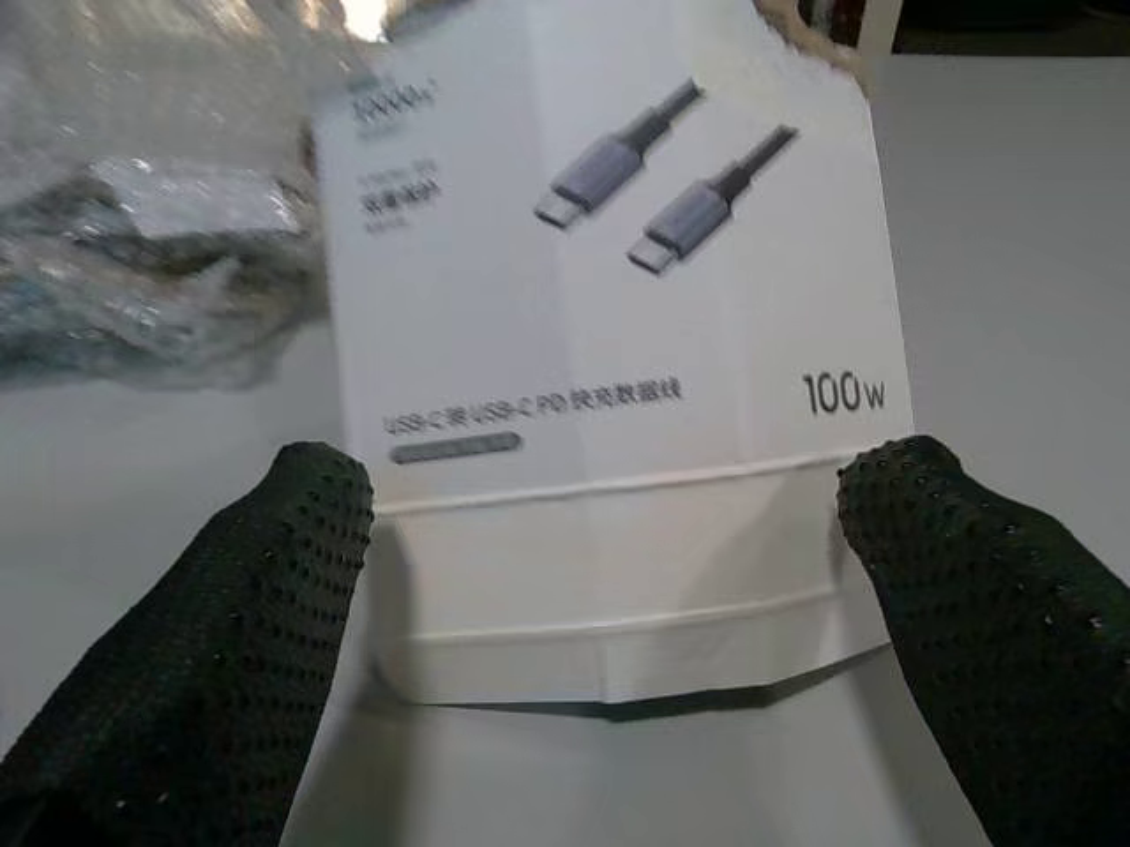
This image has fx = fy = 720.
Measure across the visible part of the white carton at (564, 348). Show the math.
Real span: about 9.3 cm
Opposite edges: (344, 373), (895, 312)
Apparent span = sqrt((895 - 344)^2 + (373 - 312)^2) = 554 px
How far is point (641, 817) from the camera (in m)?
0.096
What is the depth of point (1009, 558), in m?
0.068
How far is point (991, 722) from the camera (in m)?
0.071
